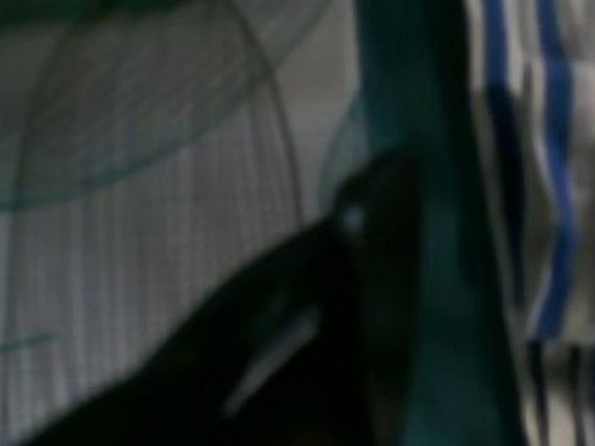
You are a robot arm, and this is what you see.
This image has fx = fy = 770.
The real-world distance between the patterned white card at (45, 180) and point (38, 13) is approximately 3.6 cm.
Looking through the camera, the patterned white card at (45, 180) is about 19.2 cm away.
Relative to the camera, point (31, 59) sits at a depth of 19.3 cm.
Looking through the camera, point (245, 27) is about 18.5 cm away.
Going straight from point (31, 59) to point (443, 410) covers 11.9 cm.
